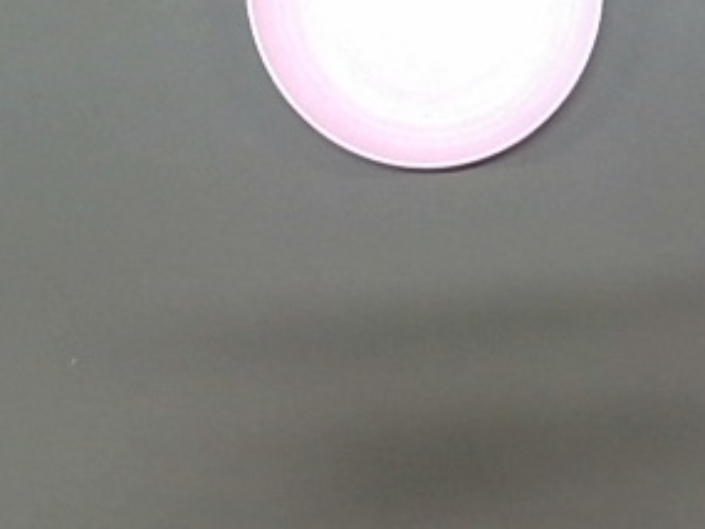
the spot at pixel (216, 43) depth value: 58 cm
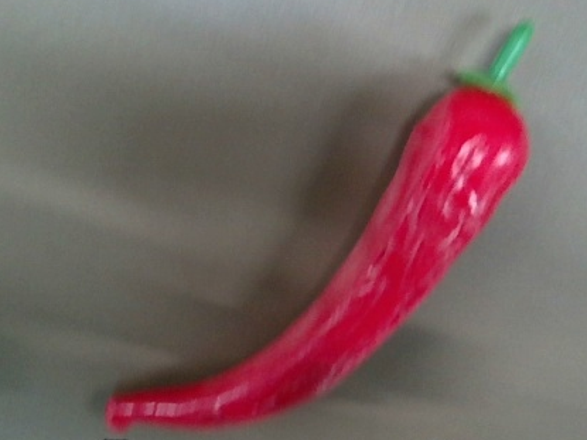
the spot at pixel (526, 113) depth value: 16 cm
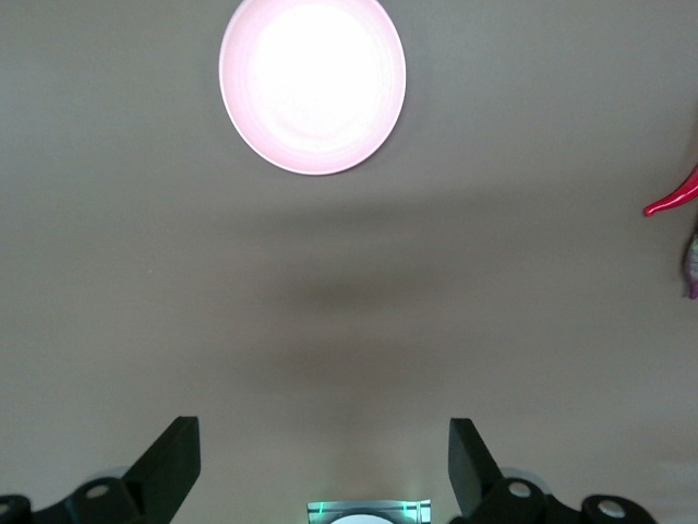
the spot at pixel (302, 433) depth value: 62 cm
